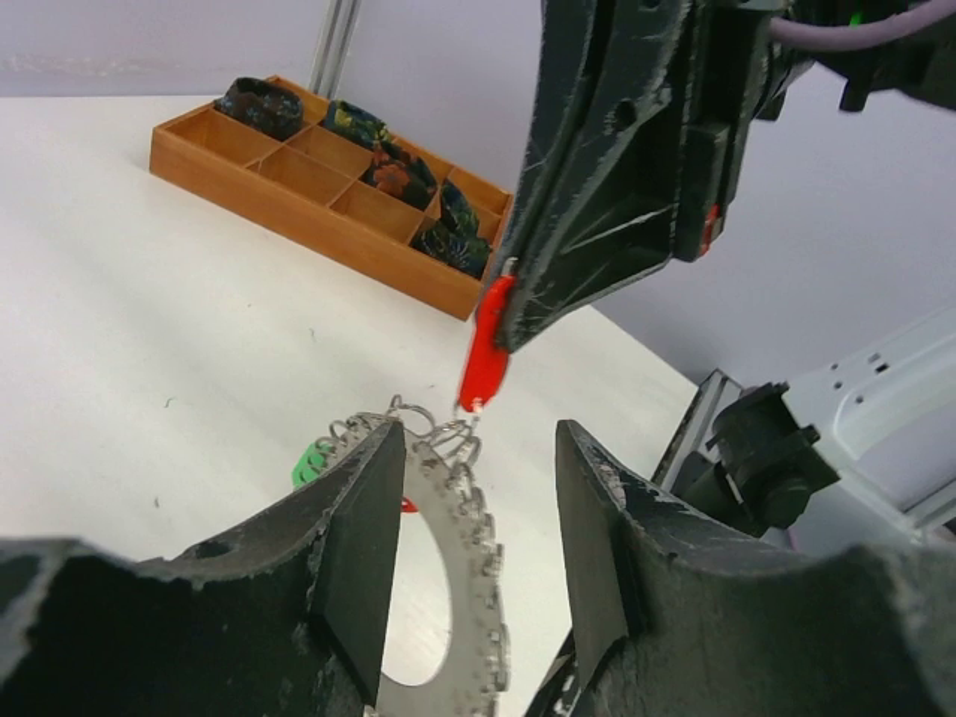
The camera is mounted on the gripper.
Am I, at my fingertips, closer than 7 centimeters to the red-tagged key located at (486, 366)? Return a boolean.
True
